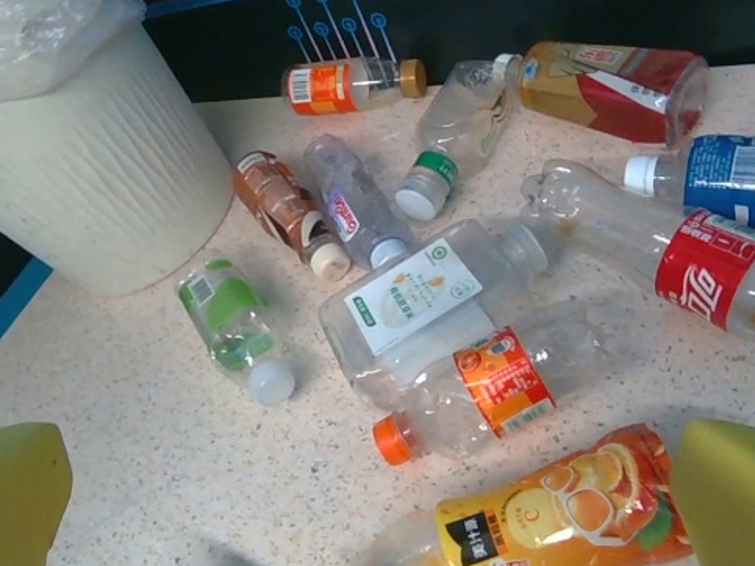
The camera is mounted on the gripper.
- Which side of the image centre is crowded by the green-labelled bottle at (229, 324), right or left?
- left
- If the arm must grab whichever item is horizontally nearer the left edge of the image, which does it take, the orange cap at (393, 440) or the orange juice bottle at (558, 524)?
- the orange cap
- For the green-labelled bottle at (229, 324) and the orange juice bottle at (558, 524) to be equally far from the camera by moving only the green-labelled bottle at (229, 324), should the green-labelled bottle at (229, 324) go away from the camera or toward the camera?
- toward the camera
- With the gripper at the image centre, which of its sides is more likely to bump the orange juice bottle at (558, 524), left or right?
- right
- In a horizontally flipped copy of this image, which side of the orange cap at (393, 440) would the green-labelled bottle at (229, 324) be on, right or left?
- right
- Assuming they are the same real size, which would fill less of this camera's frame, the green-labelled bottle at (229, 324) or the orange juice bottle at (558, 524)?
- the green-labelled bottle
